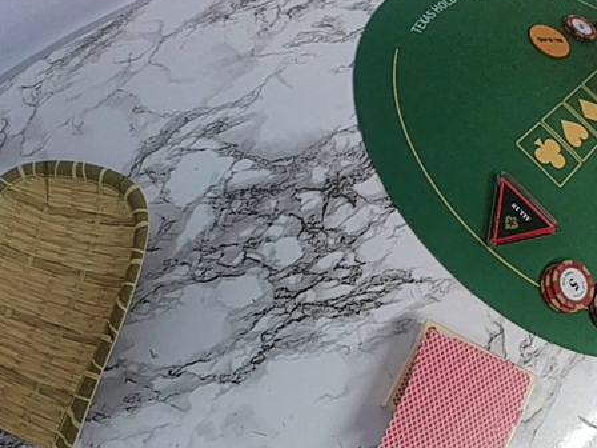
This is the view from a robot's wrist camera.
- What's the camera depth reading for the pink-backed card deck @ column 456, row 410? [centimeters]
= 24.6
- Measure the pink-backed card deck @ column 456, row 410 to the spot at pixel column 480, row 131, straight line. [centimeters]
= 23.8
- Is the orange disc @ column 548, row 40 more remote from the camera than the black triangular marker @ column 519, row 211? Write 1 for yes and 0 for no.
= 1
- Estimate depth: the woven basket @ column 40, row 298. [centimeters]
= 30.8
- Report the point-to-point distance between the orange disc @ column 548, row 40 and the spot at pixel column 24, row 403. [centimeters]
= 59.3
